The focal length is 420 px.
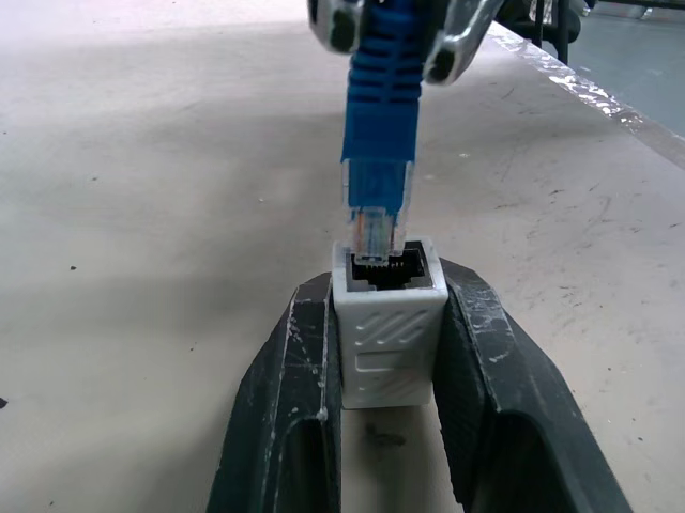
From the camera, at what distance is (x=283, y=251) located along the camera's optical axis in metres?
0.126

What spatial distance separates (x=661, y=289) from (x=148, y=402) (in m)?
0.136

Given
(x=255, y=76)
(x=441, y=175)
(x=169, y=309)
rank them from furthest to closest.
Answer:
(x=255, y=76) → (x=441, y=175) → (x=169, y=309)

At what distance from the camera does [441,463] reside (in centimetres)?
8.4

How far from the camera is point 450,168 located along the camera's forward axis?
0.531 feet

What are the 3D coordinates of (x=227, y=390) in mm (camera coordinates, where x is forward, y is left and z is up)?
(94, 25, -30)

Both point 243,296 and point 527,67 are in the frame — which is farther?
point 527,67

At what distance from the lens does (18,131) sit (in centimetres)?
17.3

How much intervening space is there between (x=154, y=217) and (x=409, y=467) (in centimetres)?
10.6

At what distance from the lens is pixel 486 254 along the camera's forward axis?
0.415 feet

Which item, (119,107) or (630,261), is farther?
(119,107)

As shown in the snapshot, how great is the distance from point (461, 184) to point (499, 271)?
0.148 feet

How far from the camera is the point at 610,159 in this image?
170 mm

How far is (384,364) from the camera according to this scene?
0.275ft

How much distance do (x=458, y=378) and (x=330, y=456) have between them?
0.024m

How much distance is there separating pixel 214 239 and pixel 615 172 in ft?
0.498

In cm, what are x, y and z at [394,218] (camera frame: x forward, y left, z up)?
(7.2, -0.9, 0.7)

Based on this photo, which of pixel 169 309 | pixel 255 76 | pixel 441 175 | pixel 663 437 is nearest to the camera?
pixel 663 437

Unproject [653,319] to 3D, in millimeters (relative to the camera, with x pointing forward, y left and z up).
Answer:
(109, -82, -16)

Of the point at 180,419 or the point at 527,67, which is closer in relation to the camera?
the point at 180,419

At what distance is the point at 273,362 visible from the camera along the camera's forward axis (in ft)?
0.217

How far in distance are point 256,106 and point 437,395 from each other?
0.160 meters

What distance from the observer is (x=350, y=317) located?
3.01 inches
